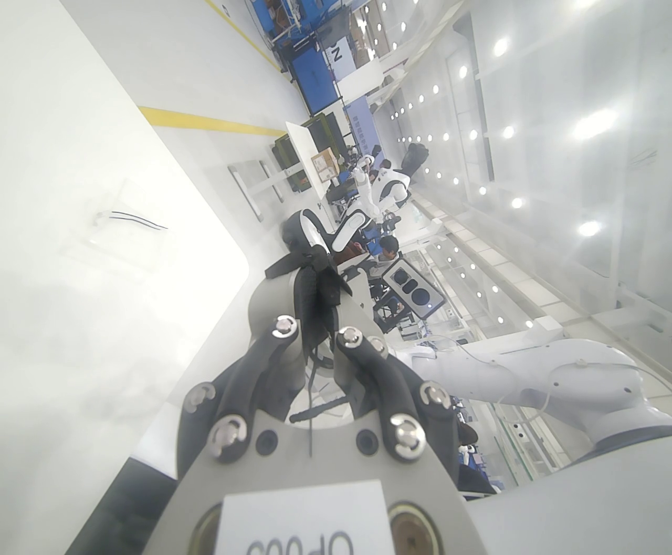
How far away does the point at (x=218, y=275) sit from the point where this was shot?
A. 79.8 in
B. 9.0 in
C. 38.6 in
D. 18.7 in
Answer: D. 18.7 in
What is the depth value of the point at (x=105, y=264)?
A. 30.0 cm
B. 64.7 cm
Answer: A. 30.0 cm
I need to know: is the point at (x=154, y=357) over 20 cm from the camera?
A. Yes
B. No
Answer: A. Yes
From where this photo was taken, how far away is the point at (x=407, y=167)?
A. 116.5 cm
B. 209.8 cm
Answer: B. 209.8 cm
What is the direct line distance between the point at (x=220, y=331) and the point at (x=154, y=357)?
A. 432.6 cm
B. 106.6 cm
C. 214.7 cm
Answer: B. 106.6 cm
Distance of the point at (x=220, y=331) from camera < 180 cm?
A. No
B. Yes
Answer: B. Yes
